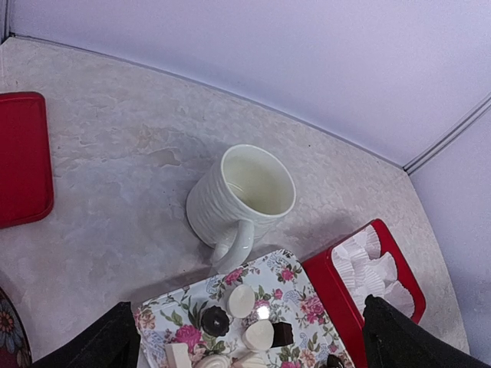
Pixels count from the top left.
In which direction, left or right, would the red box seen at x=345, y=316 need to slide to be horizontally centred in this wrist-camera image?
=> left
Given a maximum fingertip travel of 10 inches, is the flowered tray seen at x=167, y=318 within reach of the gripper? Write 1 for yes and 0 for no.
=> 1
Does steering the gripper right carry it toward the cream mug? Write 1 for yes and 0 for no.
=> 0
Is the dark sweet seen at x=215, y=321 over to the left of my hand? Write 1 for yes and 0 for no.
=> 1
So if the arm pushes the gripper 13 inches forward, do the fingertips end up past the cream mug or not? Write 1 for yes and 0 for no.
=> 1
